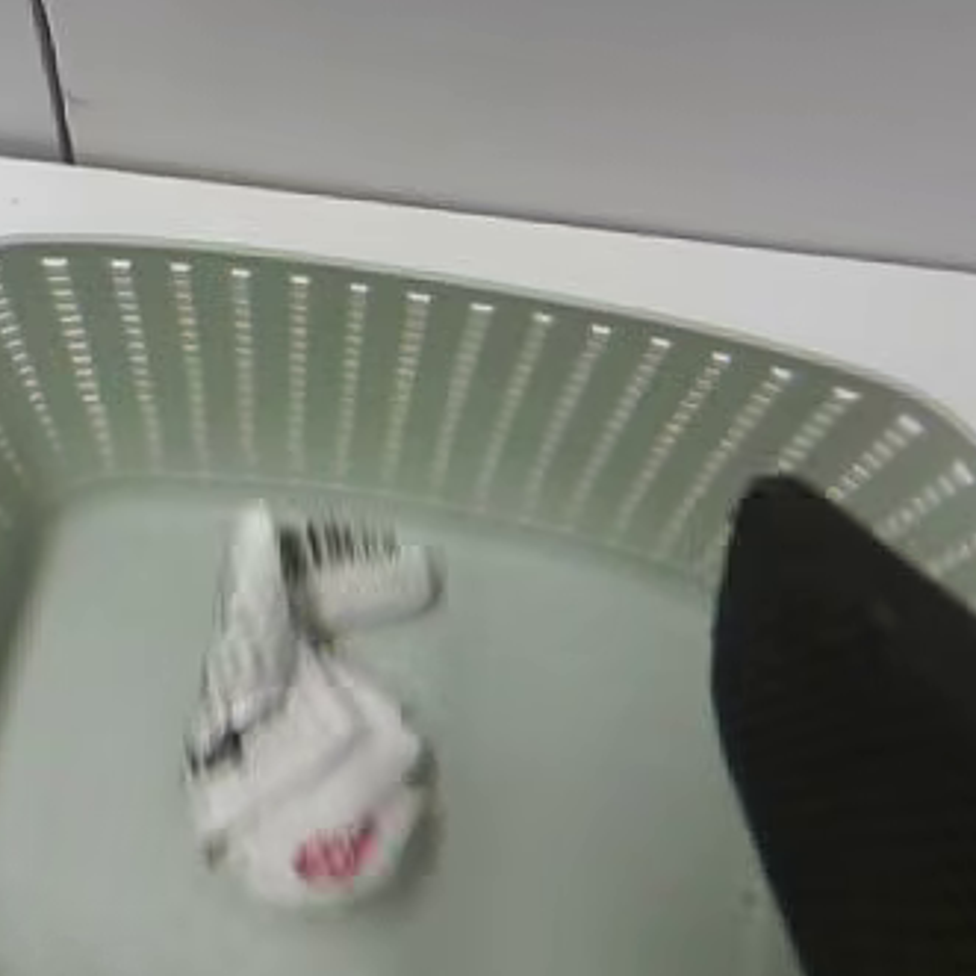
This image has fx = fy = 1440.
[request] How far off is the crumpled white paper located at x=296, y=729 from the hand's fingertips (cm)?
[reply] 15.7
